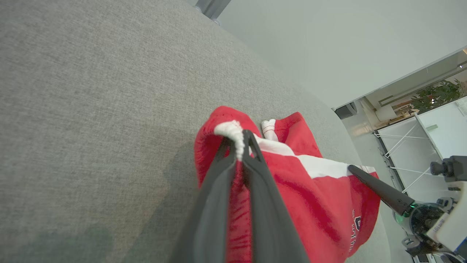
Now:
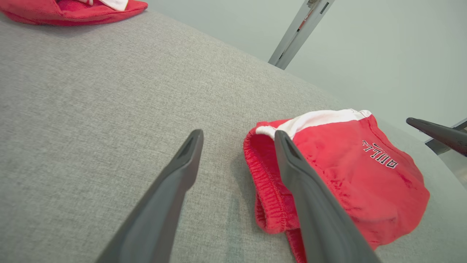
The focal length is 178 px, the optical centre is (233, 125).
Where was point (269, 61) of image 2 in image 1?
[197, 4]
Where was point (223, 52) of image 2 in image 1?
out of view
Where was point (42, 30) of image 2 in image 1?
out of view
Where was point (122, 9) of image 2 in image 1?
out of view
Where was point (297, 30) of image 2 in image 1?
out of view
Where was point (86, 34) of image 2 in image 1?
out of view
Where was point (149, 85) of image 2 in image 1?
out of view
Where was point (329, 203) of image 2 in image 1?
on the gripper
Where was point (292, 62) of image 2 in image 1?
[227, 9]
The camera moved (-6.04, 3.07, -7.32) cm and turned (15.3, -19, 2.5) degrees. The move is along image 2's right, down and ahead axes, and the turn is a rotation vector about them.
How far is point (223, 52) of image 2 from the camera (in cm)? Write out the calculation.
In image 1: out of view, so can't triangulate
Depth ≈ 31.7 cm
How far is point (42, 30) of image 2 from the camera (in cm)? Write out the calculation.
In image 1: out of view, so can't triangulate
Depth ≈ 18.7 cm
